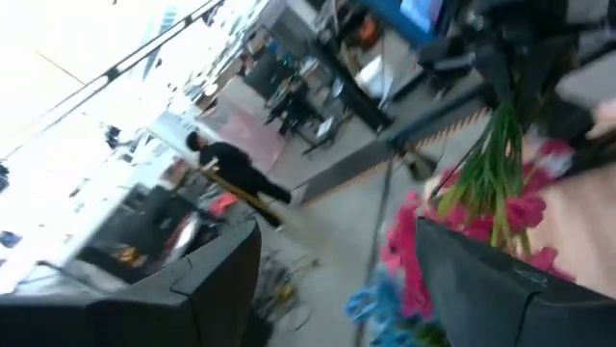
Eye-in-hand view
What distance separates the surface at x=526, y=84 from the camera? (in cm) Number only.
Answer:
26.8
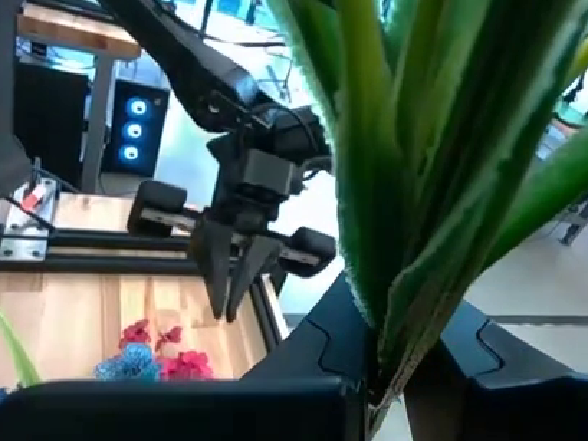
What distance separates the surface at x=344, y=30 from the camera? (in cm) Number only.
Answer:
6.7
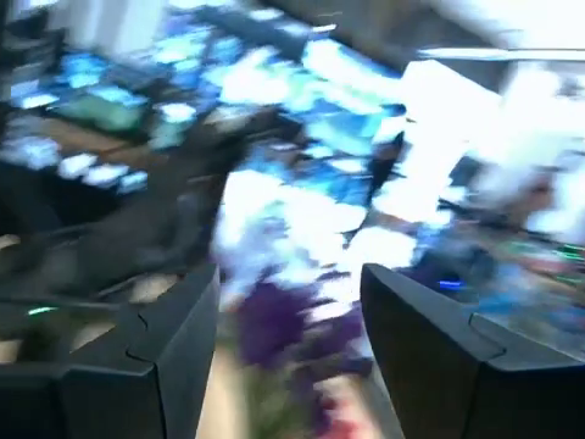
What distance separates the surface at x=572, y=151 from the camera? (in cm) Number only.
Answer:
332.0
